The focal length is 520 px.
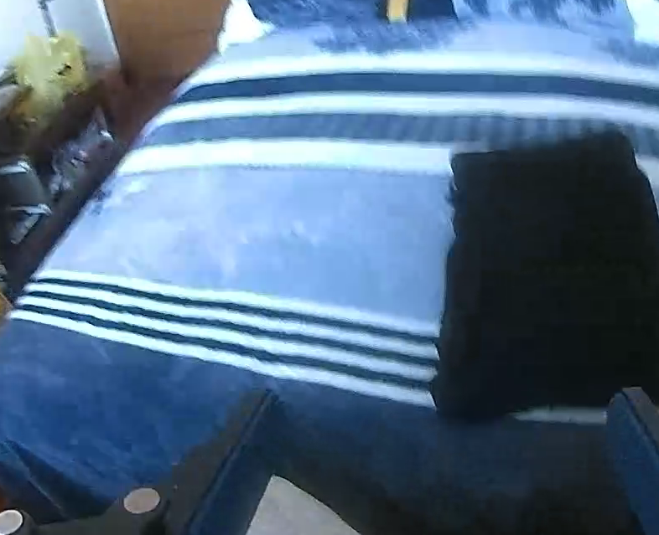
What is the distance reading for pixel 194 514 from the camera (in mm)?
79

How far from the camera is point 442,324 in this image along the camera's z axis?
436mm

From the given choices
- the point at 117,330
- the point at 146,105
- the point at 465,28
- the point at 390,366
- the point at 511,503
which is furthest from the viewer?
the point at 146,105

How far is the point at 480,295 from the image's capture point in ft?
1.444

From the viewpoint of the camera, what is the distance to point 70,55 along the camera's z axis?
4.712 ft

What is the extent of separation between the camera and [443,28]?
3.324 feet

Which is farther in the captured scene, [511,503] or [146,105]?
[146,105]

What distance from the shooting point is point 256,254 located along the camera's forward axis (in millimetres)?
579

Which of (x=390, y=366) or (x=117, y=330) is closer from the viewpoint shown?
(x=390, y=366)

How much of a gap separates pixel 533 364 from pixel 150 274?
434 millimetres

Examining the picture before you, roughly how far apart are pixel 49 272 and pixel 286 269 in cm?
36.3

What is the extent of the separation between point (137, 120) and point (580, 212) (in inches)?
82.70

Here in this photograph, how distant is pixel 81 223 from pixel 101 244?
95 millimetres

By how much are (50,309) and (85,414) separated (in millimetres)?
186

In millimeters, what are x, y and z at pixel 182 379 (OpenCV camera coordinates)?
(-143, 105, 468)

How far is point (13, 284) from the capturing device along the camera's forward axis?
4.308ft

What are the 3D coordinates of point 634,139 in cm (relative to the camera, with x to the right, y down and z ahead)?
(42.2, -18.4, 61.6)

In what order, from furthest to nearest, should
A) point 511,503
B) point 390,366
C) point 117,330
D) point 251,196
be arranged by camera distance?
point 251,196, point 117,330, point 390,366, point 511,503

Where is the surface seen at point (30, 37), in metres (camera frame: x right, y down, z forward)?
(-1.053, -0.735, 1.398)

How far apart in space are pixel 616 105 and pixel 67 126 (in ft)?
5.250

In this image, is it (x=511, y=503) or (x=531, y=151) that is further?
(x=531, y=151)

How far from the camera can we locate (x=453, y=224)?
51.8cm

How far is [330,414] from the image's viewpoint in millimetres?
417
